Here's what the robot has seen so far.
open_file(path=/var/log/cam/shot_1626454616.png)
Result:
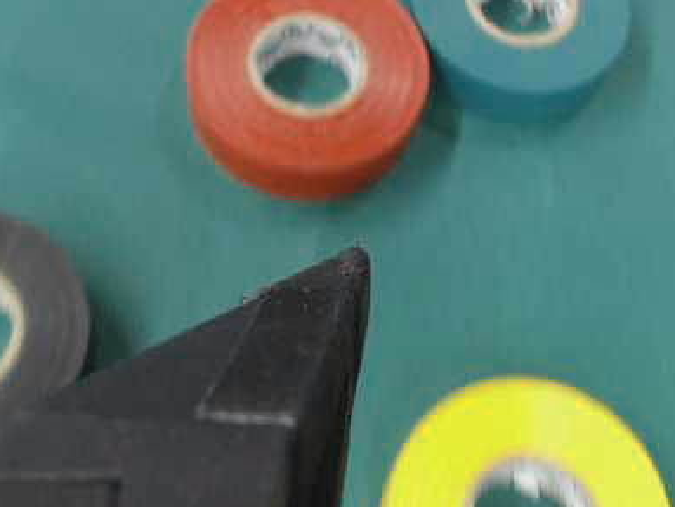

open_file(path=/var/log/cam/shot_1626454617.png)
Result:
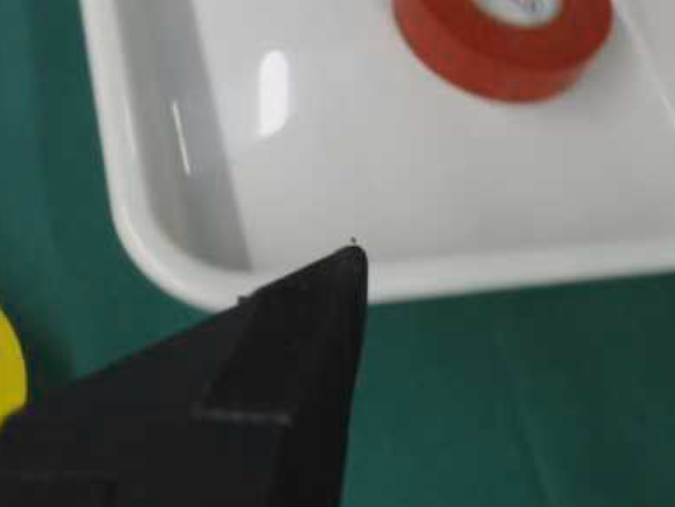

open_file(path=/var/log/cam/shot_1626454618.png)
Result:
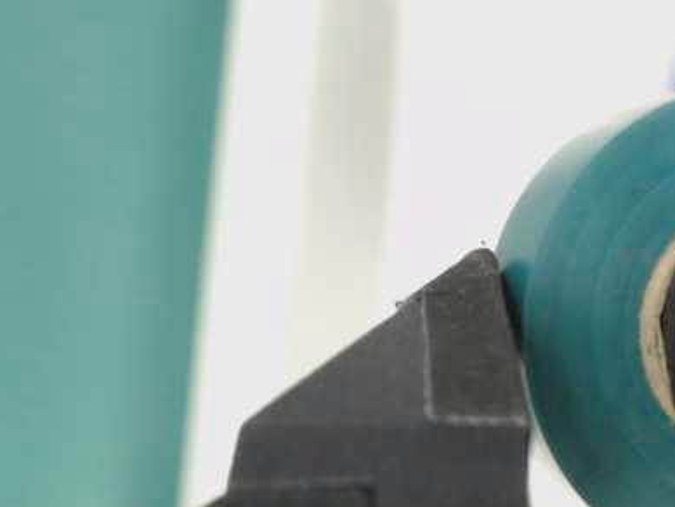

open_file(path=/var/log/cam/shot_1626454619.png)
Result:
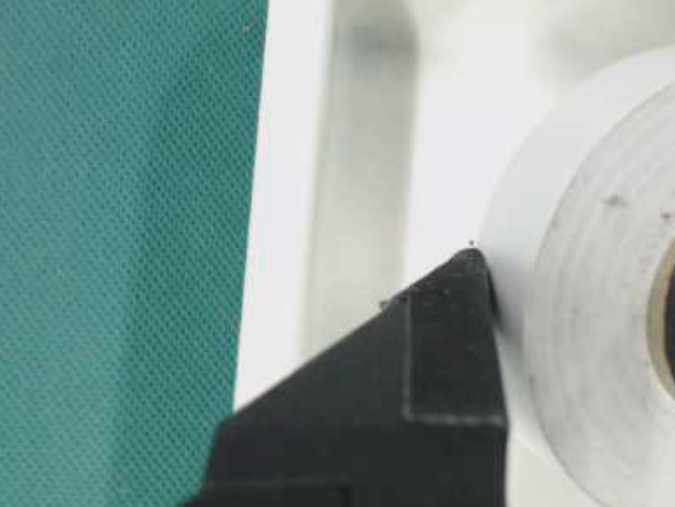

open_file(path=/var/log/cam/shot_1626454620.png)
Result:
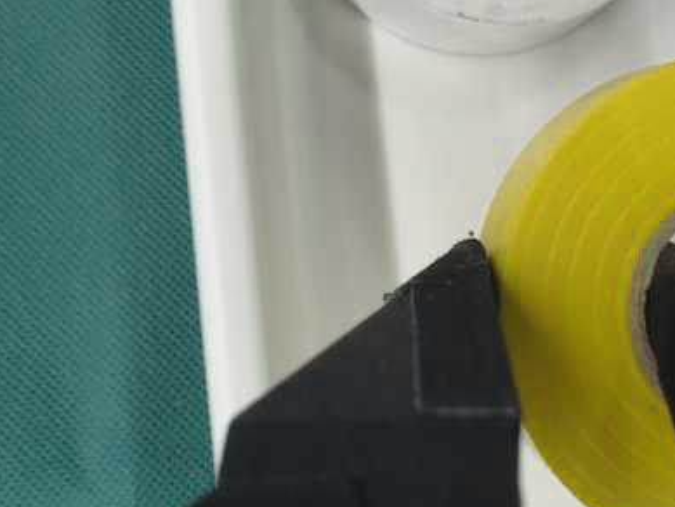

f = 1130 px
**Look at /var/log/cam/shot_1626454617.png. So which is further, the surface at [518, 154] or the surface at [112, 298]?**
the surface at [518, 154]

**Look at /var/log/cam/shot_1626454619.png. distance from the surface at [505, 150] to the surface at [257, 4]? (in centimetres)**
5.9 cm

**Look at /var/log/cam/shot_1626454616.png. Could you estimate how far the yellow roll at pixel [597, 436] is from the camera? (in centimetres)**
30.0 cm

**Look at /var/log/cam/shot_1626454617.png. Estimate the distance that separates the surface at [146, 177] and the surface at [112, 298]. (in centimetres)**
4.4 cm

